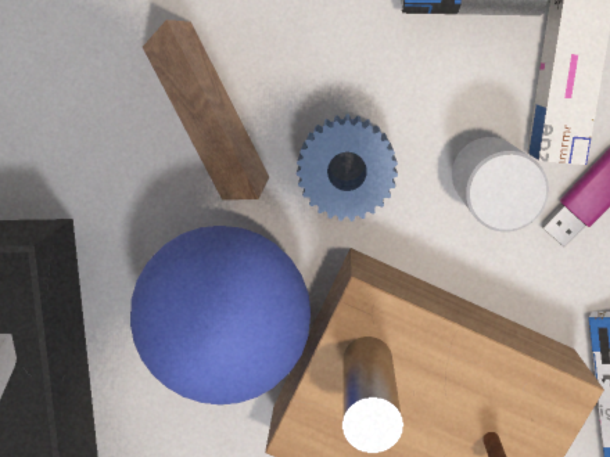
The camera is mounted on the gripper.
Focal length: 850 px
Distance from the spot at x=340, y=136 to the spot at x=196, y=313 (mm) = 83
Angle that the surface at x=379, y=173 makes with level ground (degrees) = 0
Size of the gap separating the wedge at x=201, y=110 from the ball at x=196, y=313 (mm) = 10
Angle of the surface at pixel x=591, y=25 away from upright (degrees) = 90
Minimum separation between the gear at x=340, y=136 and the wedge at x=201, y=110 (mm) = 12
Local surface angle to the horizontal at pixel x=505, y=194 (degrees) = 0
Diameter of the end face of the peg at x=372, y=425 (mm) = 18
